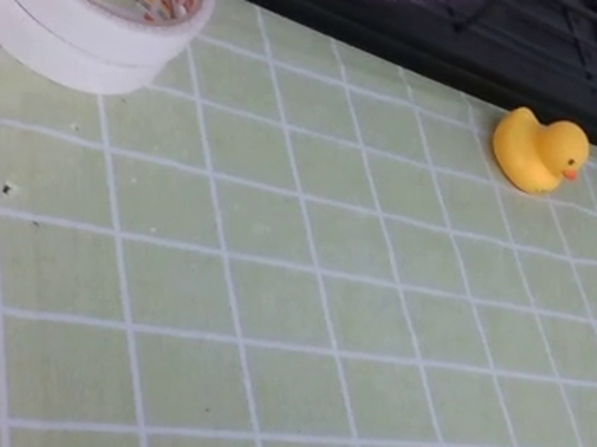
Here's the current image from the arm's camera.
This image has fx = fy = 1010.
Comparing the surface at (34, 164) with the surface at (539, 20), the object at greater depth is the surface at (539, 20).
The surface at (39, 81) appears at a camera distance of 15.7 inches.
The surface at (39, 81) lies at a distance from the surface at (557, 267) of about 11.9 inches.
